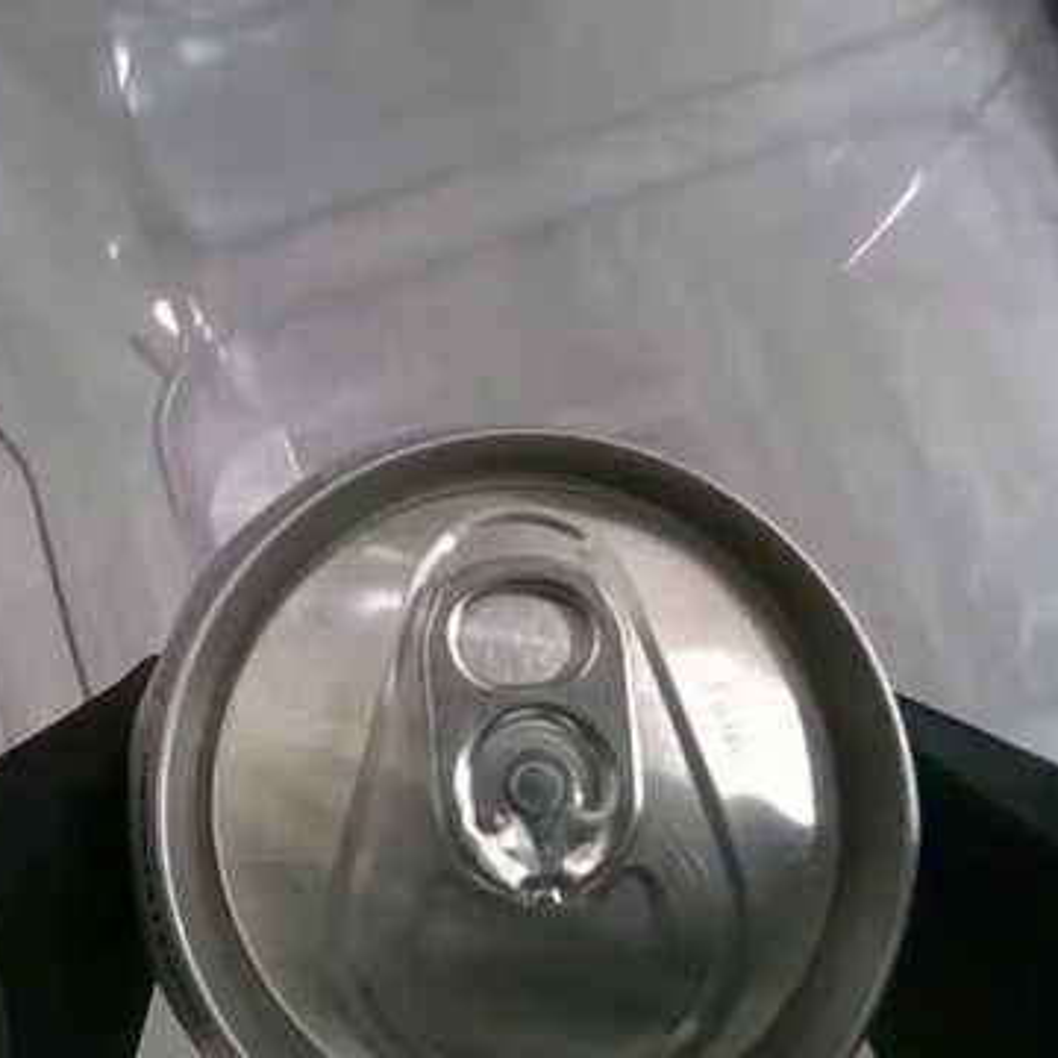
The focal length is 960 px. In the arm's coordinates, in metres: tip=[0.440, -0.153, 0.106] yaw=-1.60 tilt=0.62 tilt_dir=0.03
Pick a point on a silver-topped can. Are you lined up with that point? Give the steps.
Silver-topped can: pixel (527, 780)
Spot straight below the gripper: (491, 695)
Gap right in the picture ≈ 0.001 m
Gap up in the picture ≈ -0.010 m
Picture right, in the arm's axes = (cos(yaw), sin(yaw)) = (cos(-1.60), sin(-1.60)) = (-0.029, -1.000)
Picture up, in the arm's axes = (-sin(yaw), cos(yaw)) = (1.000, -0.029)
Move = gap right × picture right + gap up × picture up = 0.001 × (-0.029, -1.000) + (-0.010) × (1.000, -0.029) = (-0.010, -0.001) m
Goal = tip + move = (0.440, -0.153) + (-0.010, -0.001) = (0.430, -0.154) m
Length of the move = √((-0.010)² + (-0.001)²) = 0.010 m
Lined up (within 0.02 m)? 0.010 < 0.02, so yes
